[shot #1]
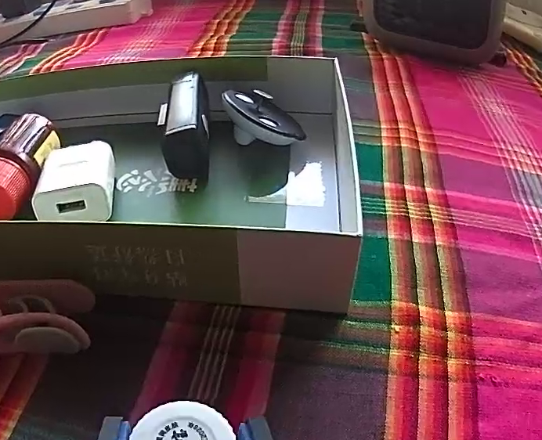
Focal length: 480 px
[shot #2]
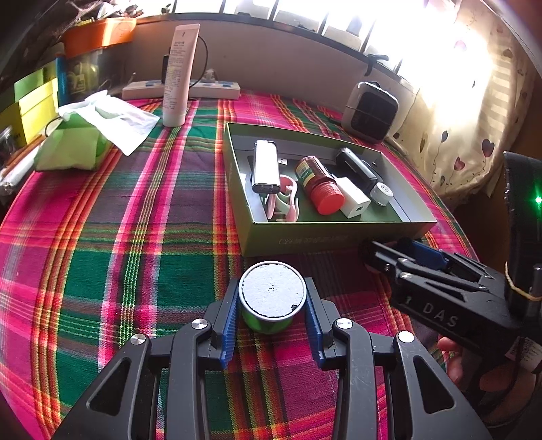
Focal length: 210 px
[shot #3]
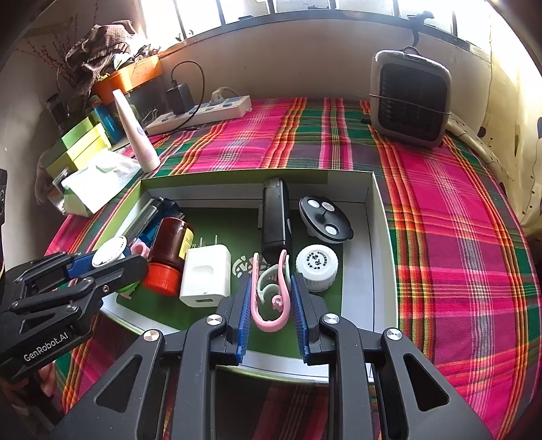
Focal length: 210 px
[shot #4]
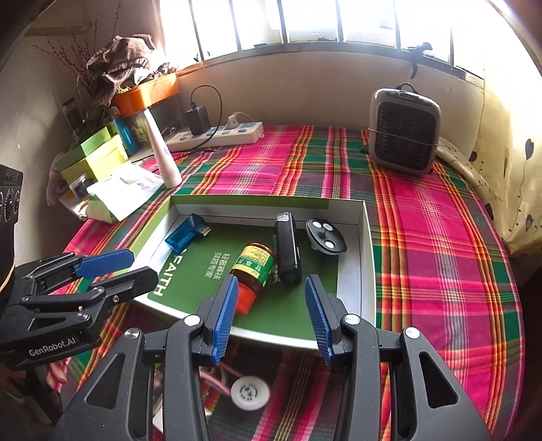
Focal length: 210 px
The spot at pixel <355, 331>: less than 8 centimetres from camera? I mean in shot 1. No
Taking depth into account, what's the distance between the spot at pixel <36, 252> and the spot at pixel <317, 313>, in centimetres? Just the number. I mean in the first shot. 10
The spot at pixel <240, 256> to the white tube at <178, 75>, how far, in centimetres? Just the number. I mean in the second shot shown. 23
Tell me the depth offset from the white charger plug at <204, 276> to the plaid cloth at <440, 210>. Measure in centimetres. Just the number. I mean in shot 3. 3
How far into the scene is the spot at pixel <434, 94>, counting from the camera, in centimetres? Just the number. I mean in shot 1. 31
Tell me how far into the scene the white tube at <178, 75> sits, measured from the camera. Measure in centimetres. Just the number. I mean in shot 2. 18
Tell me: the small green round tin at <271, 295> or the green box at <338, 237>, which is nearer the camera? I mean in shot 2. small green round tin
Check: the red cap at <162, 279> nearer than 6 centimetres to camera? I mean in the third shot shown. No
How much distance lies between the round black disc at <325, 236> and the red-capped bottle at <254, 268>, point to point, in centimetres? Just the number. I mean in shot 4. 7
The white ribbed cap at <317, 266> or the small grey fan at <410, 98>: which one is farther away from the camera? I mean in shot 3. small grey fan
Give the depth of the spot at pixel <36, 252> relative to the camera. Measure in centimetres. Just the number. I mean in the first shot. 15
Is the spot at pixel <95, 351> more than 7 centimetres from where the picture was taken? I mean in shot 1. Yes
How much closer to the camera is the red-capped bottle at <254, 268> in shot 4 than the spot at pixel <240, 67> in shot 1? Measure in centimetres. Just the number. 9
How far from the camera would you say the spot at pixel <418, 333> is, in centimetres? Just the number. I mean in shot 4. 6
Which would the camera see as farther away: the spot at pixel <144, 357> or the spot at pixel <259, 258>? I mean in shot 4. spot at pixel <259, 258>
